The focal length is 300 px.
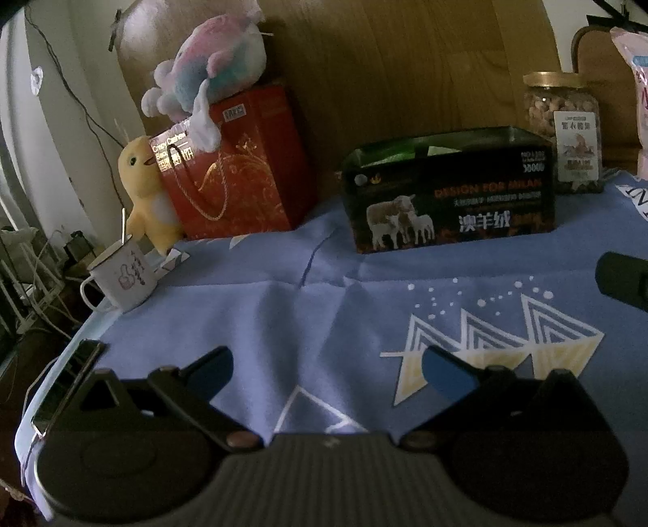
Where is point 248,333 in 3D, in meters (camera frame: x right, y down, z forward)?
(-0.068, 0.046, 0.236)

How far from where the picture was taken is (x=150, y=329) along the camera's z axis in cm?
29.6

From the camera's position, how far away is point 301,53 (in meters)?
0.351

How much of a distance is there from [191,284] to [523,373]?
0.352 metres

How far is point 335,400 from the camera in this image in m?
0.164

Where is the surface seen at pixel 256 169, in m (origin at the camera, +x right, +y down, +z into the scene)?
(-0.095, -0.136, 0.356)

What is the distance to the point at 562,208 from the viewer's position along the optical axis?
248 mm

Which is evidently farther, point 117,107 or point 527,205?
point 117,107

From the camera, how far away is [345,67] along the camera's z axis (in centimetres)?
35.3

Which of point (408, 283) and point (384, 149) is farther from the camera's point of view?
point (384, 149)

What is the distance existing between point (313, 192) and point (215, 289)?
8.56 inches

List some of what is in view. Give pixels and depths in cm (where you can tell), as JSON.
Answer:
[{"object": "pink snack bag", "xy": [642, 91]}, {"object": "blue tablecloth", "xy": [283, 309], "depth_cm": 24.9}]

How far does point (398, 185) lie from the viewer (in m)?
0.242

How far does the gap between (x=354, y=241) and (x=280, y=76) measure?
300mm

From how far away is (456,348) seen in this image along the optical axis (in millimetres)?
168

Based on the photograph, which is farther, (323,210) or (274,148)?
(323,210)

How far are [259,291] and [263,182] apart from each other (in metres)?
0.160

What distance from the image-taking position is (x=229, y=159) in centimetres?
35.5
